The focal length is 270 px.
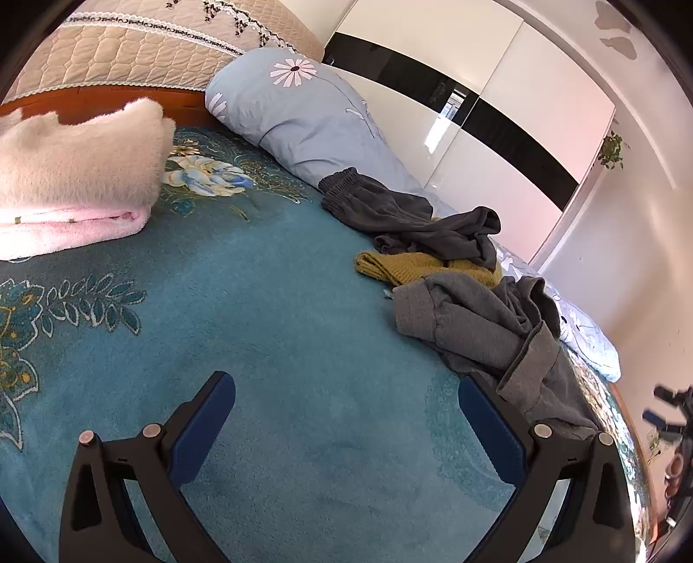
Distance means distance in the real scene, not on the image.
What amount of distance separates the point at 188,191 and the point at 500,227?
21.16 inches

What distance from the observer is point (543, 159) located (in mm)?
1318

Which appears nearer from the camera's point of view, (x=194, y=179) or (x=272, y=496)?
(x=272, y=496)

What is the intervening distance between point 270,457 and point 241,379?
5.8cm

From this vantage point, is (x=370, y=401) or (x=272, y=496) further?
(x=370, y=401)

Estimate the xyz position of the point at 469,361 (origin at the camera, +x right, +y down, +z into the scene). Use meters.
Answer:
(0.145, 0.076, 0.281)

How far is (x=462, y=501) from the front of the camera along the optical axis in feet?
0.50

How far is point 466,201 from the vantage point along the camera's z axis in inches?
64.50

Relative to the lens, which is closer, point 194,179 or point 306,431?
point 306,431

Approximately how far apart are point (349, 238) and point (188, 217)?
264mm

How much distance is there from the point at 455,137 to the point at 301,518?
6.346 ft

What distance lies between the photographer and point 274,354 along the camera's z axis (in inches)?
7.80

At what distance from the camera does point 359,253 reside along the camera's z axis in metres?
0.39

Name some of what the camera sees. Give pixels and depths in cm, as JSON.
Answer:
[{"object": "bed", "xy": [282, 390], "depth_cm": 17.7}]

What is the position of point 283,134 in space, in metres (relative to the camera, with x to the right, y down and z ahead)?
(-0.163, -0.424, 0.584)

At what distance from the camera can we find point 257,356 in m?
0.19

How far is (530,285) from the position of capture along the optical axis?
293 millimetres

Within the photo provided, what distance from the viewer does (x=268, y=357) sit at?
193 millimetres
